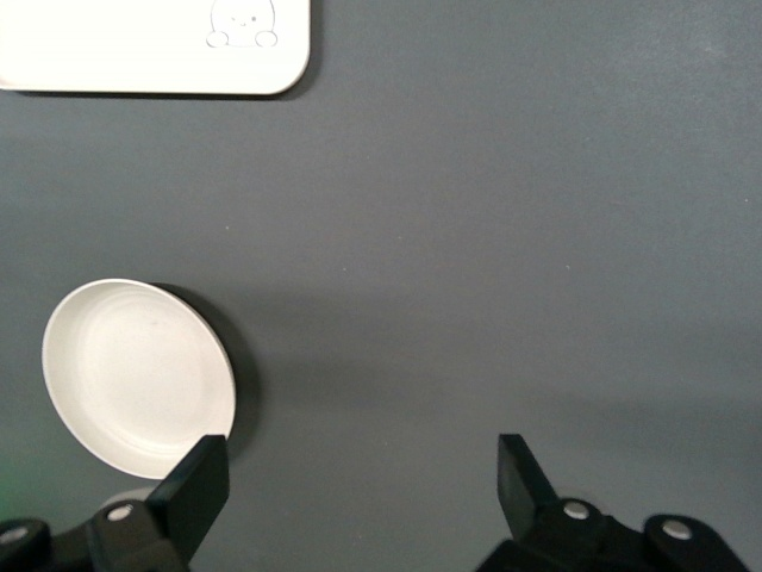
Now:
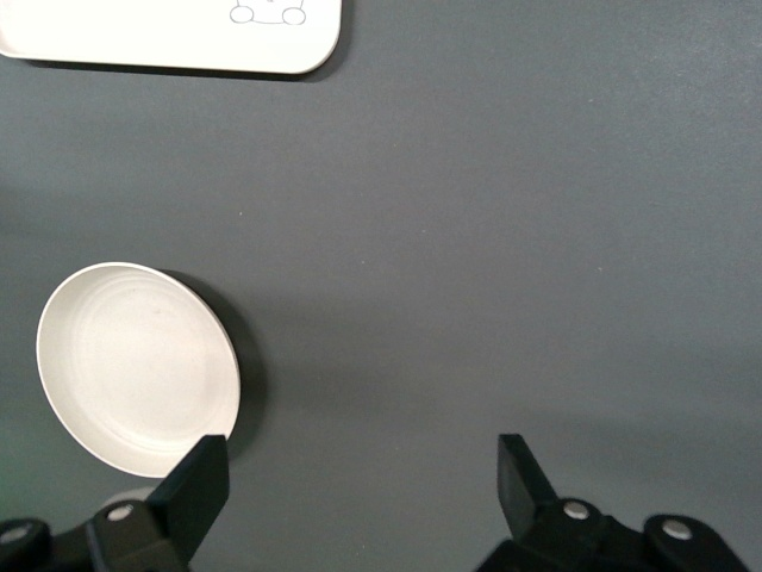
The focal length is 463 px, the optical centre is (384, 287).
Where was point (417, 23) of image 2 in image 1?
[382, 40]
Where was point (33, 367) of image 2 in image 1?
[40, 379]
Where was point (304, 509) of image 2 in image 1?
[302, 503]
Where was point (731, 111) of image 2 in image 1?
[684, 112]
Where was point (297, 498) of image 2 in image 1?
[295, 494]
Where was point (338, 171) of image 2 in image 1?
[316, 183]
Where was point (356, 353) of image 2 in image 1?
[343, 355]
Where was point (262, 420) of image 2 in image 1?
[258, 421]
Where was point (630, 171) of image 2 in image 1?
[592, 172]
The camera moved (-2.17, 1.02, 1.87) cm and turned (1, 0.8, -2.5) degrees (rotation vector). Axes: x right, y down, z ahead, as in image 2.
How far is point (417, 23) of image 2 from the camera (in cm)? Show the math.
In image 1: (382, 40)
Lens distortion: small
With the camera's turn undone = (382, 40) rotated by (-1, -0.8, 2.5) degrees = (386, 50)
Parallax in x = 386 − 417 = -31 px
Pixels from centre = 386 − 384 = 2 px
Depth = (focal length × move right − pixels from centre × move ahead) ÷ parallax = (463 × (-2.17) − 2 × 1.87) ÷ (-31) = (-1004.71 − 3.74) ÷ (-31) = -1008.45 ÷ (-31) = 32.5 cm
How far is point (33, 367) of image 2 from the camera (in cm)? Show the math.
In image 1: (40, 379)
Lens distortion: small
With the camera's turn undone = (40, 379) rotated by (-1, -0.8, 2.5) degrees = (25, 373)
Parallax in x = 25 − 33 = -8 px, too small to triangulate
Depth ≈ 45.5 cm
